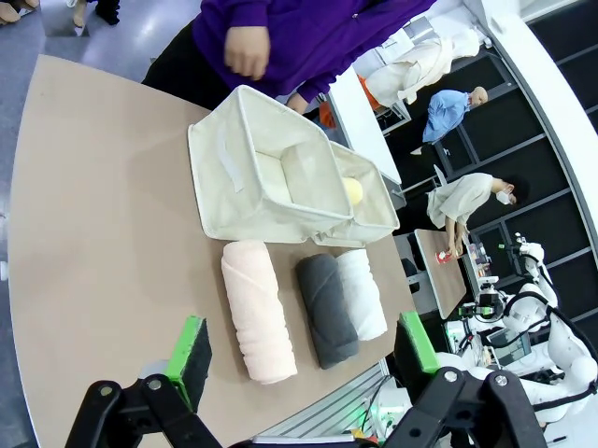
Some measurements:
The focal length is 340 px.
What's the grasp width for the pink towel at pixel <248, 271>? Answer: 3 inches
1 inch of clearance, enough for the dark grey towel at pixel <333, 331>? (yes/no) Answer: no
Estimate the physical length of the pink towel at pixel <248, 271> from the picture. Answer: 8 inches
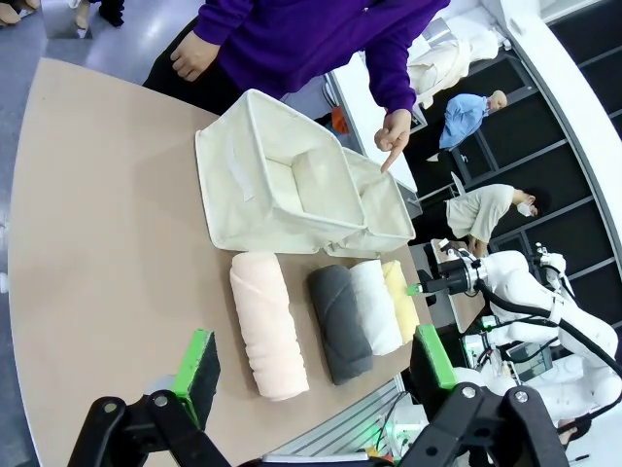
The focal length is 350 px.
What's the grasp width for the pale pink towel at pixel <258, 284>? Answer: 3 inches
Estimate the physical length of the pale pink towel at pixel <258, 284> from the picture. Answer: 8 inches
